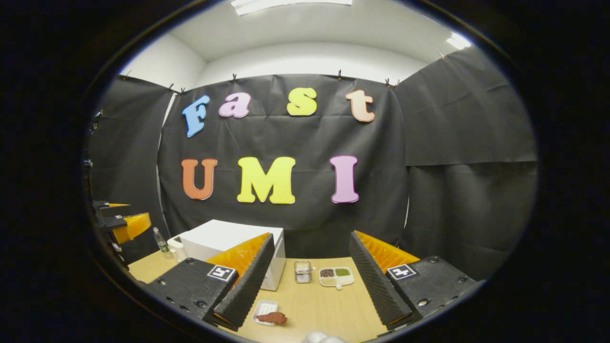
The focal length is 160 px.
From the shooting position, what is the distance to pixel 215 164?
834 mm

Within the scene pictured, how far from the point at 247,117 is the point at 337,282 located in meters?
1.172

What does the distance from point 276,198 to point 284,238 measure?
28.7 cm

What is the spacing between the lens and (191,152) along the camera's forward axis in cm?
82.9

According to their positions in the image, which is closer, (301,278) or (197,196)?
(301,278)

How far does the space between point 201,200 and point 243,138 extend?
537mm

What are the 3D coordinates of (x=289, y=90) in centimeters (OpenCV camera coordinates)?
(-11.6, -66.5, 90.7)

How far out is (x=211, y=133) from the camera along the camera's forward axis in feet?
2.761

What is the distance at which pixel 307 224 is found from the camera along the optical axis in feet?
2.822

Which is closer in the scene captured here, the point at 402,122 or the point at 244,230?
the point at 244,230

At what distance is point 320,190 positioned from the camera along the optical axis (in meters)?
0.866

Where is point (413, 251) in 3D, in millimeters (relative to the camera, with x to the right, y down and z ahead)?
(670, 546, 664)

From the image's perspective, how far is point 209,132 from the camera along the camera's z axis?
84.1 centimetres

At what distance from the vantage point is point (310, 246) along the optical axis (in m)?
0.854

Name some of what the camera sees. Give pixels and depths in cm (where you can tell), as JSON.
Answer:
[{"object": "small clear box", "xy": [303, 271]}, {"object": "small white tray", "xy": [266, 307]}, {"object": "microwave oven", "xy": [228, 243], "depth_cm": 48.1}, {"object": "small bottle", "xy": [161, 241]}]

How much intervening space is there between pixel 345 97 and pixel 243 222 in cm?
115.3

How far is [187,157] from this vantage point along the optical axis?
0.825m
